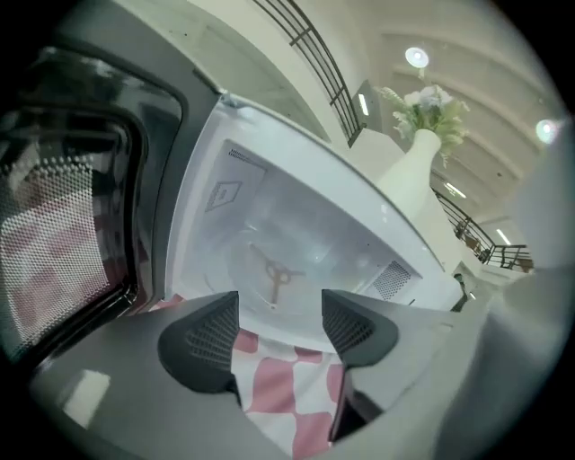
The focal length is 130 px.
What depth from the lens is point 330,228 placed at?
0.388m

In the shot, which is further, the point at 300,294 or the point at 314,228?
the point at 314,228

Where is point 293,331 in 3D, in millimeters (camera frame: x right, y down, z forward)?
(14, 163, 183)

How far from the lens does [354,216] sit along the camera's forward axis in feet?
0.367

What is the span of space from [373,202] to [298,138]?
8.2 cm

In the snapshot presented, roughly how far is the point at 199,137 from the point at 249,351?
0.847 ft

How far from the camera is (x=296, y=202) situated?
14.54 inches

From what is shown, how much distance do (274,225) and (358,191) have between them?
0.309 metres

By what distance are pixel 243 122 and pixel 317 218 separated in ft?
1.070

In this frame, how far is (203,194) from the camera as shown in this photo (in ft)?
0.361

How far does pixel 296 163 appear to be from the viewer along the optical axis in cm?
9.8

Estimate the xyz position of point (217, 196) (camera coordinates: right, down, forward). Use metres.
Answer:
(-0.114, -0.055, 0.215)

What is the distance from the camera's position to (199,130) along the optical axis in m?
0.075

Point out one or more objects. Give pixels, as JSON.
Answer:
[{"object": "round clear turntable plate", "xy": [294, 249]}, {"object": "three-armed hub", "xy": [274, 274]}]

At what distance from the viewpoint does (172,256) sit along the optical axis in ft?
0.421

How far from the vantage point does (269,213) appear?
38.5 cm

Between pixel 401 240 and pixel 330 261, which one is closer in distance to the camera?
pixel 401 240

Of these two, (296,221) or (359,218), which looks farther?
(296,221)
